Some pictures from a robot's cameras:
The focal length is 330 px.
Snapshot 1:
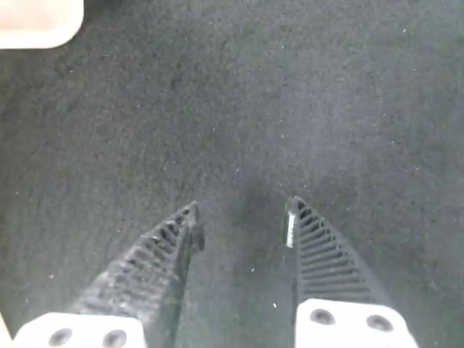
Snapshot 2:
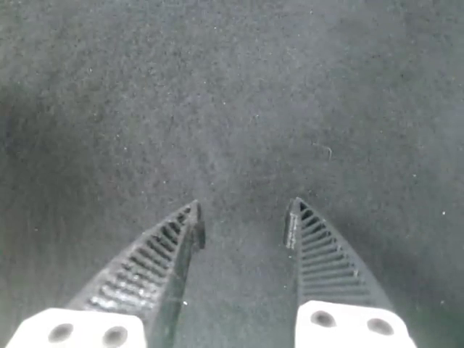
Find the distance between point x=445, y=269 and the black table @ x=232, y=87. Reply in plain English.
The distance from point x=445, y=269 to the black table @ x=232, y=87 is 0.128 m.
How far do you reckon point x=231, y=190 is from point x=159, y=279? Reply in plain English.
A string stretched from point x=231, y=190 to point x=159, y=279 would measure 0.071 m.
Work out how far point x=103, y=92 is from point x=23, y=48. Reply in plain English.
The distance from point x=103, y=92 to point x=23, y=48 is 0.053 m.
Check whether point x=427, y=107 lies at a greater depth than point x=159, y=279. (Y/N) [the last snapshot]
Y
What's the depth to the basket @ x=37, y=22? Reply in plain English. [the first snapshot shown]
The estimated depth of the basket @ x=37, y=22 from the camera is 0.155 m.
